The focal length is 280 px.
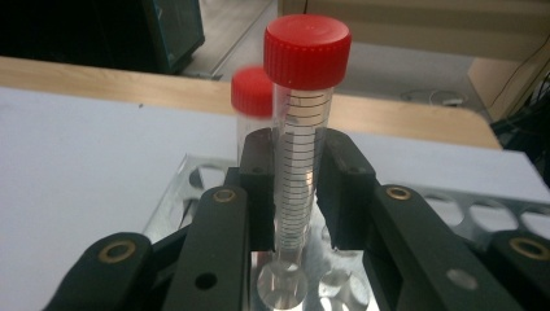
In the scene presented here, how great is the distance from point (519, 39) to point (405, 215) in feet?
4.967

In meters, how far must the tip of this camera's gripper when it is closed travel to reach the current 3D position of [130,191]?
0.176

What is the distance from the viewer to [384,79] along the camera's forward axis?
1738 millimetres

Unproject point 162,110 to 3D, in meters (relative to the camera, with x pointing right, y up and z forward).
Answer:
(-0.124, 0.049, 0.312)

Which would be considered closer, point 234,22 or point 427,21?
point 427,21

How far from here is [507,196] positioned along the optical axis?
230mm

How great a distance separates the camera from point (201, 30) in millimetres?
1842

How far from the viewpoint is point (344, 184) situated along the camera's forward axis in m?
0.074

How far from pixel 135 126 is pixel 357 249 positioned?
275 mm

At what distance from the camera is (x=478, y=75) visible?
165.6 centimetres

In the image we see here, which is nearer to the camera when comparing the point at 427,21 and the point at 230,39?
the point at 427,21

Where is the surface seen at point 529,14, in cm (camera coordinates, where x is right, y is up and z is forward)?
(97.4, 53.7, 107.4)

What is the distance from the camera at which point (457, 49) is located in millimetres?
1221

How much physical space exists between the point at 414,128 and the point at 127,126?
1.039 feet

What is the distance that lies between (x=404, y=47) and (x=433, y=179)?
48.27 inches

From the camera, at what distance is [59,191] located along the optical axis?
0.230 metres

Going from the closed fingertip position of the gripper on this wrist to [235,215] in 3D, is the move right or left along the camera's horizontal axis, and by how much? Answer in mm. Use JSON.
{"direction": "left", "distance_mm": 18}

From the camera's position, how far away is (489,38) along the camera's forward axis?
3.801 feet

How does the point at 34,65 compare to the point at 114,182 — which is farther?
the point at 34,65

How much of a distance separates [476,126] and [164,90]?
1.303 feet

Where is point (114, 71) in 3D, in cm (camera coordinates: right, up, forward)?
(-23.8, 12.4, 41.7)

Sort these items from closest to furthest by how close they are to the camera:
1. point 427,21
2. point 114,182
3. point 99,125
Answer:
point 114,182 < point 99,125 < point 427,21

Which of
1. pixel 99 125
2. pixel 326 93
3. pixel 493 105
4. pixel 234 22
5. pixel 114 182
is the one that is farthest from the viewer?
pixel 234 22

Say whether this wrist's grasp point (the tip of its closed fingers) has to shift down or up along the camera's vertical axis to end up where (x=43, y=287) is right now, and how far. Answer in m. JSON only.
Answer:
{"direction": "down", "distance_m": 0.076}

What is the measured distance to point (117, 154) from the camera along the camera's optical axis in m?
0.261

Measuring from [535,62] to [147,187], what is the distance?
1551 millimetres

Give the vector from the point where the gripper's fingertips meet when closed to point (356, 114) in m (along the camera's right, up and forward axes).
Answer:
(0.091, 0.057, 0.233)
